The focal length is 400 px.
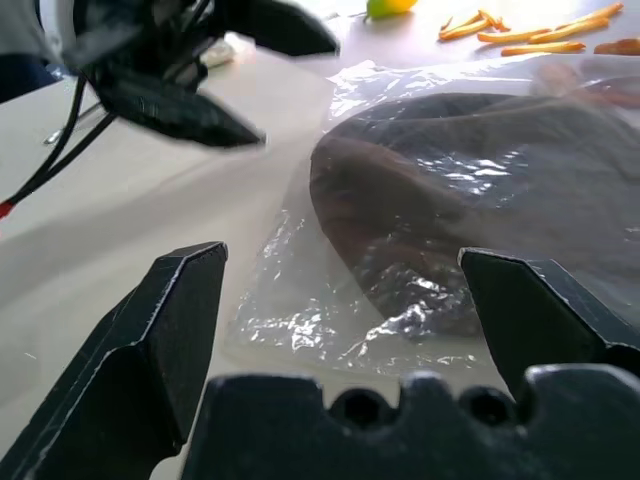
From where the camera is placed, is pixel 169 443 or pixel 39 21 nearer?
pixel 169 443

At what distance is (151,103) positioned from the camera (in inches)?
6.27

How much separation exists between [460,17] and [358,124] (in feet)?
0.962

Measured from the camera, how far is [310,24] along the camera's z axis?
0.672 ft

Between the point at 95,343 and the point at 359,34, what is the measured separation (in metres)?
0.507

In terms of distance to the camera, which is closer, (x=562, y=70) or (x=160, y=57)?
(x=160, y=57)

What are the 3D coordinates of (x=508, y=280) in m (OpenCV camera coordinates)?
(0.040, 0.008, 0.080)

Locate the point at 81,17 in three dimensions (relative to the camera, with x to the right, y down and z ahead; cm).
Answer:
(-9.6, -9.1, 16.1)

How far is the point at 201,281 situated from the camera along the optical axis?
0.081 meters

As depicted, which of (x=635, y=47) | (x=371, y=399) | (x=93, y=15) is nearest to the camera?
(x=371, y=399)

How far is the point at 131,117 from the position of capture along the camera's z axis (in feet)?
0.576

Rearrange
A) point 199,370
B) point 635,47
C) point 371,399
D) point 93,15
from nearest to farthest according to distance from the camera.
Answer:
point 371,399 < point 199,370 < point 93,15 < point 635,47

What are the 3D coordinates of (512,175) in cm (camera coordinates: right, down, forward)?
(10.4, -3.3, 20.4)

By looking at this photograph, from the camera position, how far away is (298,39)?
211 millimetres

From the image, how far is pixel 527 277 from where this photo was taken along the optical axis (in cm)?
7.3

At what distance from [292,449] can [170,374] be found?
0.097 ft

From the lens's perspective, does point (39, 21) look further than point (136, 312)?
Yes

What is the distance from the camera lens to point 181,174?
0.349 meters

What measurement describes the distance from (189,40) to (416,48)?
0.963 feet

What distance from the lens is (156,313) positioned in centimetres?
6.2

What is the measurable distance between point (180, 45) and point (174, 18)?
14mm

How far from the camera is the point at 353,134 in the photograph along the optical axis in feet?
0.803

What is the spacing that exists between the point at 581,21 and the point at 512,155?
0.266m
